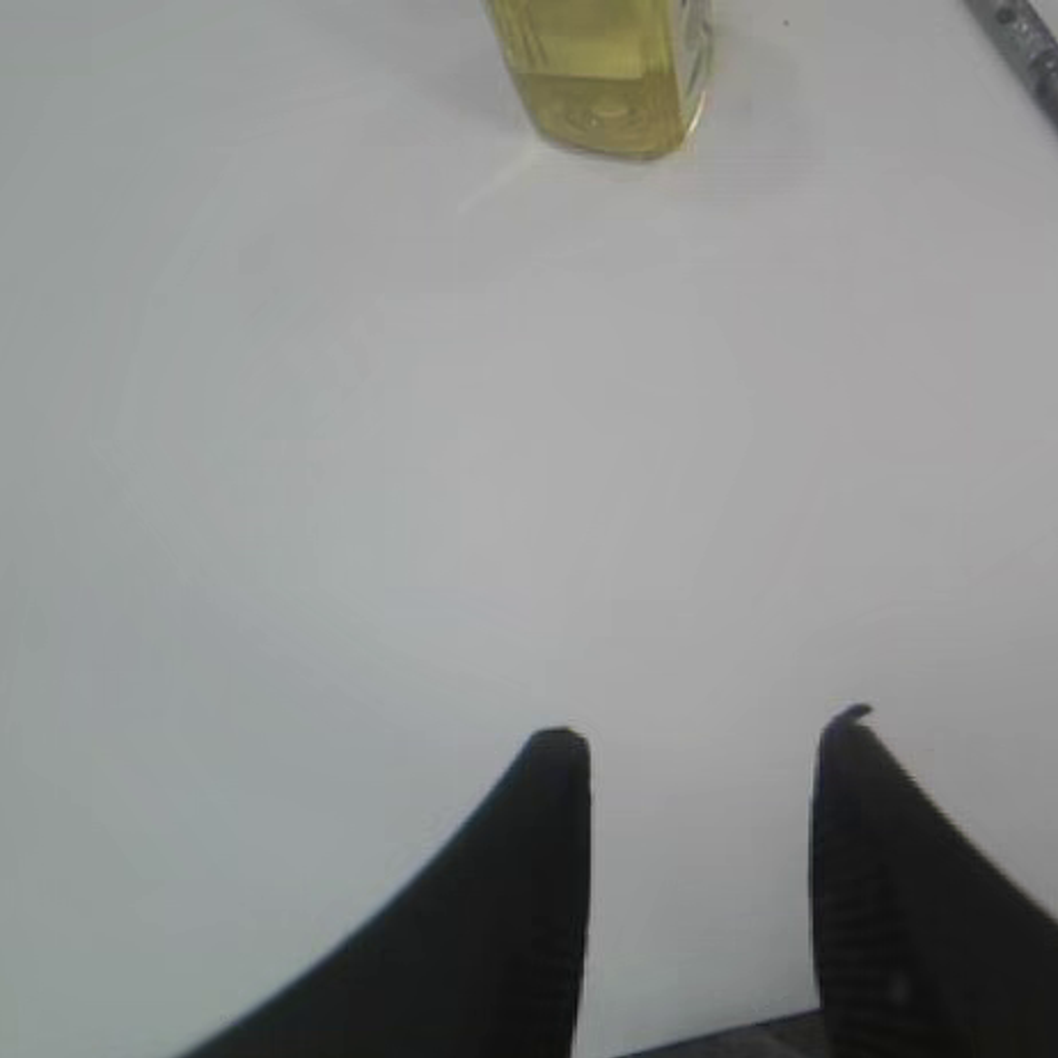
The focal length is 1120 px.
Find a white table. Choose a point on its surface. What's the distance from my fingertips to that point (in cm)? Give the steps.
Where the fingertips would meet: at (700, 808), depth ≈ 12.0 cm
White table: at (635, 459), depth ≈ 37.1 cm
Ahead = object depth − fingertip depth = 37.1 − 12.0 = 25.1 cm
Right of the fingertips ≈ -1.7 cm
Down from the fingertips ≈ -4.9 cm
Total distance = √(ahead² + right² + down²) = √(25.1² + (-1.7)² + (-4.9)²) = 25.6 cm
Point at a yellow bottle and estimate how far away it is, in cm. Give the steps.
Pixel: (603, 69)
Opposite edges: (511, 80), (708, 80)
Size in the image = 708 − 511 = 197 px
Actual size ≈ 6.5 cm
Depth = focal length × actual size / size in the image = 1120 × 6.5 / 197 = 37.0 cm
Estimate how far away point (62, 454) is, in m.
0.383
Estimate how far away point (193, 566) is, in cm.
37.3
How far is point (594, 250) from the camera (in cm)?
38.4
